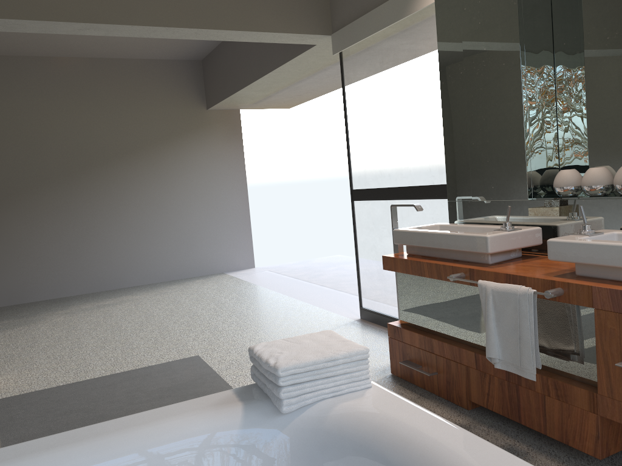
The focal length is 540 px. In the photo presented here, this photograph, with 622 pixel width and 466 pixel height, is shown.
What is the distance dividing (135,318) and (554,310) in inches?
163

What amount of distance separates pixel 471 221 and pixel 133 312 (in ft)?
12.4

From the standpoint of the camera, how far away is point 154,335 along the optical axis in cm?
455

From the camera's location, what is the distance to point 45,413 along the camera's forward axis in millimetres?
3029

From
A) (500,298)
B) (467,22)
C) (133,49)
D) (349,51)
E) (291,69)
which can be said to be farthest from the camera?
(349,51)

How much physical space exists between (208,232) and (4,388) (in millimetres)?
4247

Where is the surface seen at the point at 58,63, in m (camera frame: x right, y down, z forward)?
(-3.14, -2.05, 6.70)

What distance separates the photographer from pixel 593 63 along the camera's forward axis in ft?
8.39

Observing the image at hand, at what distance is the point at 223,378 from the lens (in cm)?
335

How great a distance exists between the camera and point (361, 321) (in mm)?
4406

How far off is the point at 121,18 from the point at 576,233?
3056 mm

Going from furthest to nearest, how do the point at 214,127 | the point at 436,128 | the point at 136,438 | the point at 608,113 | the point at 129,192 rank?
the point at 214,127 → the point at 129,192 → the point at 436,128 → the point at 608,113 → the point at 136,438

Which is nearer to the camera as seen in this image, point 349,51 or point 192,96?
point 192,96

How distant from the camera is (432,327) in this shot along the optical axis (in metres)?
2.86

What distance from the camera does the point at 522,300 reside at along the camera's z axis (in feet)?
6.93

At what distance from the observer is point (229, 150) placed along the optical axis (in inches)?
304

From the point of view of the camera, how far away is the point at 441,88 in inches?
126

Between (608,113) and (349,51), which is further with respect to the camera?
(349,51)

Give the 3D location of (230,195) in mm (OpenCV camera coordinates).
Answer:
(-1158, -460, 7748)

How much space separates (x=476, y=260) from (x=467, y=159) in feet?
2.41

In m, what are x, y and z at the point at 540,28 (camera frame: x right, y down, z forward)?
(1.15, -1.00, 2.70)

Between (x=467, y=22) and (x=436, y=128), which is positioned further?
(x=436, y=128)

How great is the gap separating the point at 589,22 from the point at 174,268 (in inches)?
237
